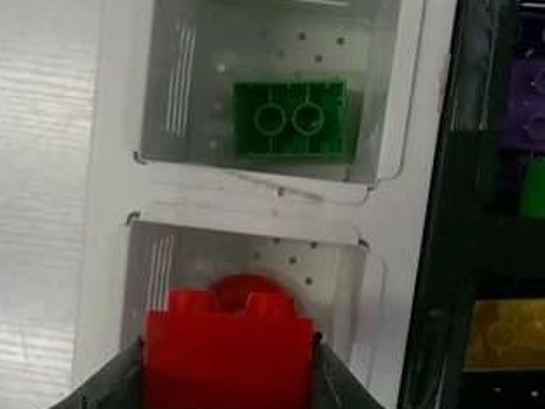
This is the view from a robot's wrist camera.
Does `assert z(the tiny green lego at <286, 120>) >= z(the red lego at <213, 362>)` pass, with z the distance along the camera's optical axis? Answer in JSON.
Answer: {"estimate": "yes"}
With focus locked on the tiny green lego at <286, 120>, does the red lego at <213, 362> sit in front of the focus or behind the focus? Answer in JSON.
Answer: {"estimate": "in front of the focus"}
